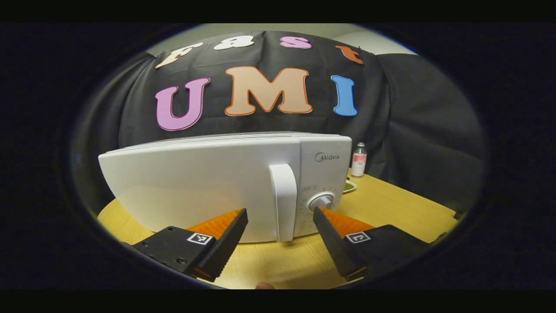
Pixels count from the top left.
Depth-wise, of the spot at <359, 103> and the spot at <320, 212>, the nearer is the spot at <320, 212>.
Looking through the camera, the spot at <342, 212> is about 30.7 cm away.
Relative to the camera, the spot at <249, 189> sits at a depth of 15.7 cm.
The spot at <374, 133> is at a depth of 67.0 cm.
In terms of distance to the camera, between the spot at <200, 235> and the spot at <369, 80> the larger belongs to the spot at <369, 80>.
